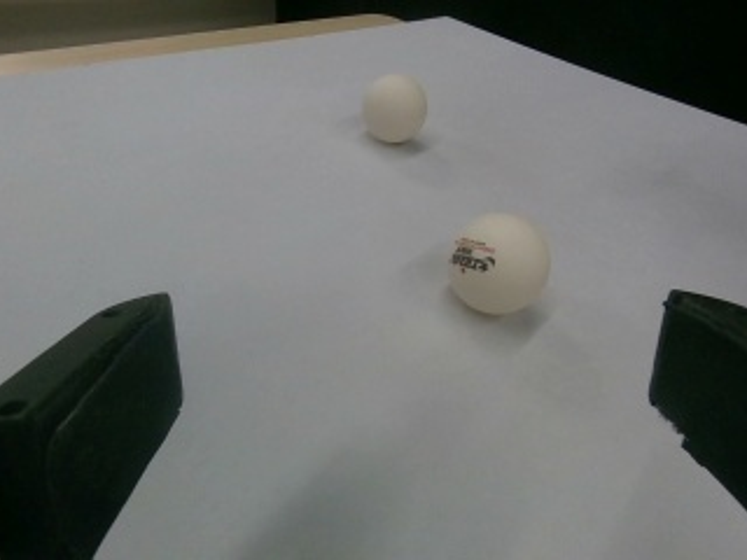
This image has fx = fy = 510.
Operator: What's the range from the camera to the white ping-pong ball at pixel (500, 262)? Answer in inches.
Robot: The camera is 7.2 in from the white ping-pong ball at pixel (500, 262).
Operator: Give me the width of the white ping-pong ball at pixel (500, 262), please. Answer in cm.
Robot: That'd be about 3.7 cm.
